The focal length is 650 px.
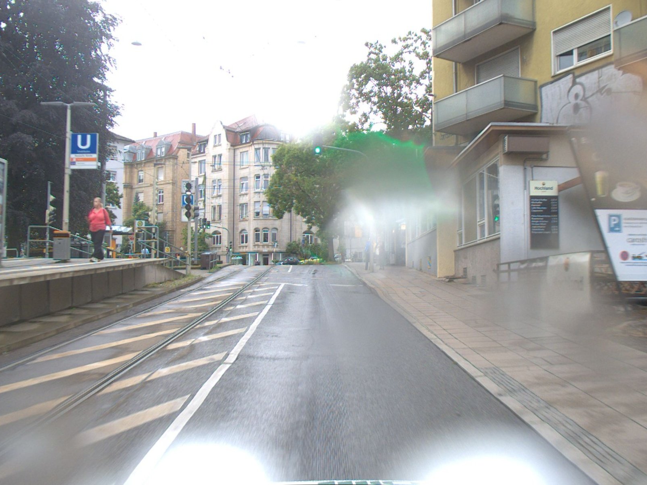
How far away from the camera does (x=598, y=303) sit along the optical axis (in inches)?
427

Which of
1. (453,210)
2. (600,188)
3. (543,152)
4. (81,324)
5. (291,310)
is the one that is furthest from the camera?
(453,210)

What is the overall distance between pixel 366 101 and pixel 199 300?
2384 centimetres

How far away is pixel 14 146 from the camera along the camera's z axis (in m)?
36.0

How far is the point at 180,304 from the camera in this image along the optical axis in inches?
586

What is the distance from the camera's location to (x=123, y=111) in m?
42.8

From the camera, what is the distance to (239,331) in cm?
1046

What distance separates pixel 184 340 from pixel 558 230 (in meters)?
12.2

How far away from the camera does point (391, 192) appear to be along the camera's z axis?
36935 mm

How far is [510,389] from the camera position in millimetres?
6612

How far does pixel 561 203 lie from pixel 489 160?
3131 millimetres

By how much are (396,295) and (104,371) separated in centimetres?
1212

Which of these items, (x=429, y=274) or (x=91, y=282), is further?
(x=429, y=274)

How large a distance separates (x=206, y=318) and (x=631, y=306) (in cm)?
736

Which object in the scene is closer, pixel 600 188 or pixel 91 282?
pixel 600 188

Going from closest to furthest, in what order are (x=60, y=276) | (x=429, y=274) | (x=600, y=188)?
(x=600, y=188)
(x=60, y=276)
(x=429, y=274)

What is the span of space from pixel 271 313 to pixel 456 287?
8.51 metres

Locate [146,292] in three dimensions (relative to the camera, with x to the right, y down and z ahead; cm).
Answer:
(-459, 125, 1707)

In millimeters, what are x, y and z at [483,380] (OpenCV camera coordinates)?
(1746, 1435, 7079)

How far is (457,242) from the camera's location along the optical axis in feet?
83.4

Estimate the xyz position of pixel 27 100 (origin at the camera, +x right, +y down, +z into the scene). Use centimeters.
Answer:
(-1722, -786, 3824)

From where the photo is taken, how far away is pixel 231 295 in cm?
1774
